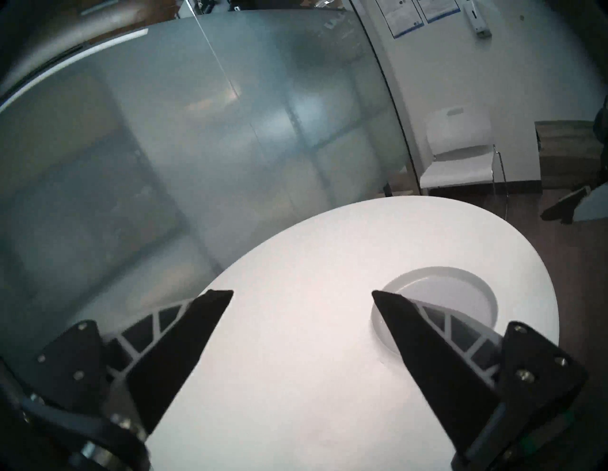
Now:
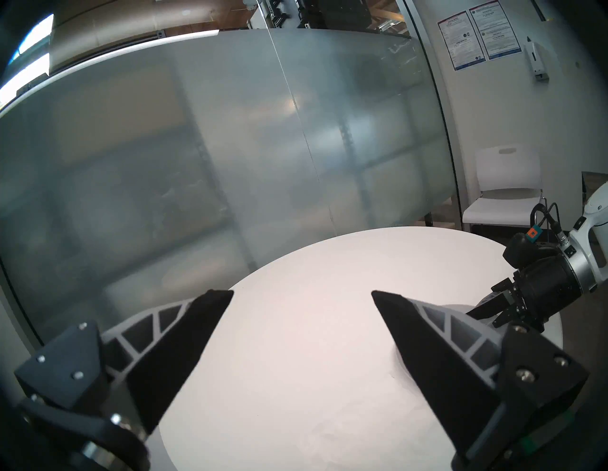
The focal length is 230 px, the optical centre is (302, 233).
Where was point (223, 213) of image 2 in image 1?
[177, 218]
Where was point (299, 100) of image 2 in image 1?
[239, 88]
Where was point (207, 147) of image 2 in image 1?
[147, 150]
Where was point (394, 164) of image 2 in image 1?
[347, 140]
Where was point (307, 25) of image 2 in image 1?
[237, 8]
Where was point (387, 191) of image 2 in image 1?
[343, 169]
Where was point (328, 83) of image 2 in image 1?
[267, 66]
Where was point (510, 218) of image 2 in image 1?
[467, 176]
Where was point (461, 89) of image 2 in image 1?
[402, 57]
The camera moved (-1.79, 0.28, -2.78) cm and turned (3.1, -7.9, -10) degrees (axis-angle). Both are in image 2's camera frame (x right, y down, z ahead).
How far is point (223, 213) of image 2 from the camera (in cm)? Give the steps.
Match in image 1: (177, 218)
Lens distortion: small
With the camera's turn undone = (177, 218) rotated by (-3.1, 7.9, 10) degrees = (219, 214)
Disparity in x = 219 − 223 = -4 px, too small to triangulate
Depth by eye ≈ 93.7 cm
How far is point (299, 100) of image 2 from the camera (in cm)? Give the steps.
Match in image 1: (239, 88)
Lens distortion: too large to triangulate
Depth by eye ≈ 104.4 cm
